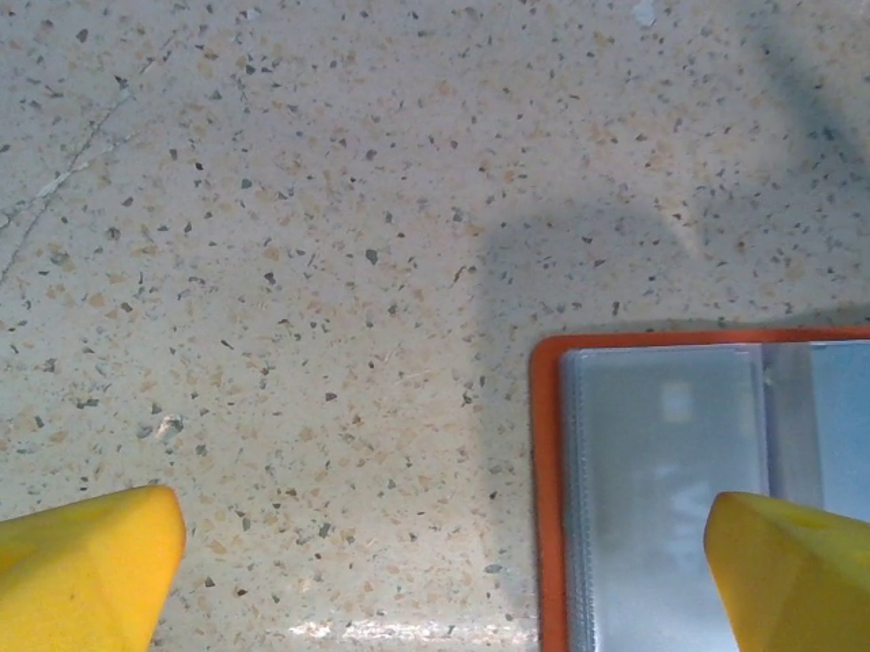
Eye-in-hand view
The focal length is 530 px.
The lateral move that lines the hand up with the card holder located at (680, 476) is 7 centimeters to the right.
